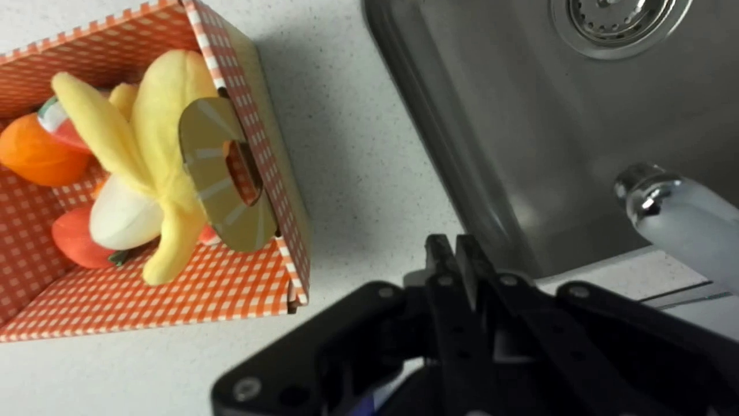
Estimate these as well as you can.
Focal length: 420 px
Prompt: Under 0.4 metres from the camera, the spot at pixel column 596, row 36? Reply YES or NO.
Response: YES

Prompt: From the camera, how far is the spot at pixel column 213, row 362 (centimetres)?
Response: 42.8

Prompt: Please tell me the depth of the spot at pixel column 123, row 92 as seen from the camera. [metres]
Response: 0.245

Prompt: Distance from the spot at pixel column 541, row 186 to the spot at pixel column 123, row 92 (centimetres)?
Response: 27.7

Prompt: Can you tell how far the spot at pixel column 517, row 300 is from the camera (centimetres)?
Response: 11.7

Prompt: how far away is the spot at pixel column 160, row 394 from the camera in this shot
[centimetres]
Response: 46.3

